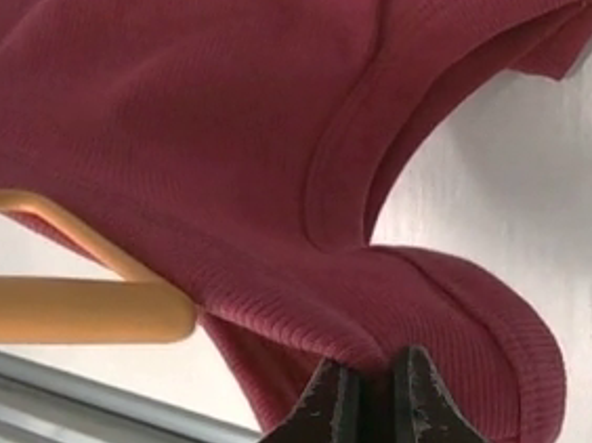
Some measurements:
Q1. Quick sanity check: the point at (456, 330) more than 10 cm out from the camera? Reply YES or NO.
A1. YES

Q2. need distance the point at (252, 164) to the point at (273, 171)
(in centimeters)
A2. Approximately 0.6 cm.

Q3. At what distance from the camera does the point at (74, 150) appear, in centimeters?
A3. About 18.9 cm.

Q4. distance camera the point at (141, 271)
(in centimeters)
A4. It's 15.4 cm away.

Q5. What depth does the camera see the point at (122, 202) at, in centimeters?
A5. The camera is 17.7 cm from the point at (122, 202).

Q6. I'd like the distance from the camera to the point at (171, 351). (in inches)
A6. The camera is 14.6 in from the point at (171, 351).

